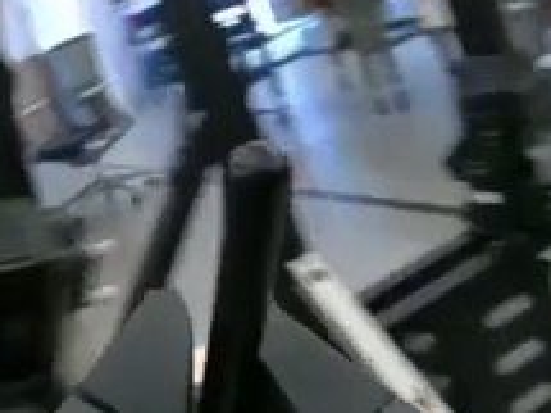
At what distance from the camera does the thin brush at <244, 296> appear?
Somewhere near 8.1 cm.

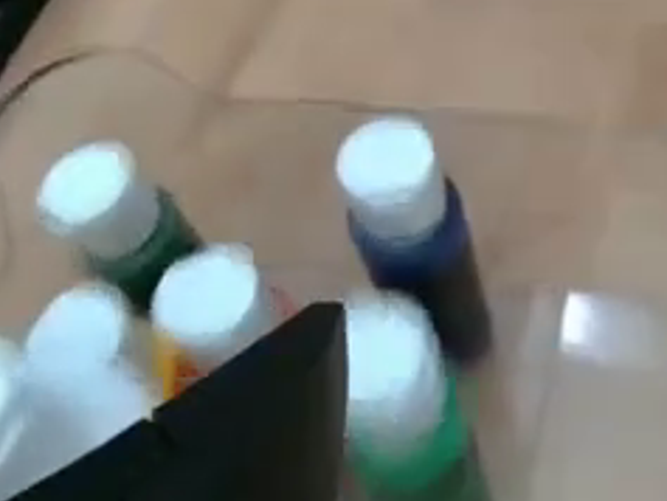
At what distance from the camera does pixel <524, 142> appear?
Somewhere near 35.7 cm.

